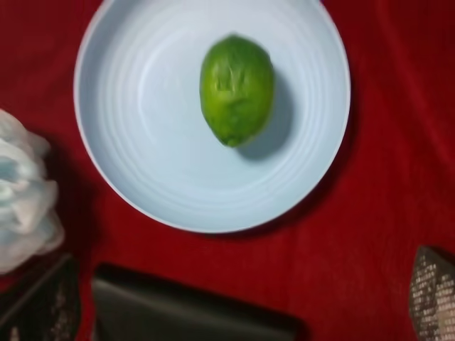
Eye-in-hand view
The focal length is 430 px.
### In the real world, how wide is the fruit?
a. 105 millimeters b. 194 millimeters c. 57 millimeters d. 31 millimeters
c.

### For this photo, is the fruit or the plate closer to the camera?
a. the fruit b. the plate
a.

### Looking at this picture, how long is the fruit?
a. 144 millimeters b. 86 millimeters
b.

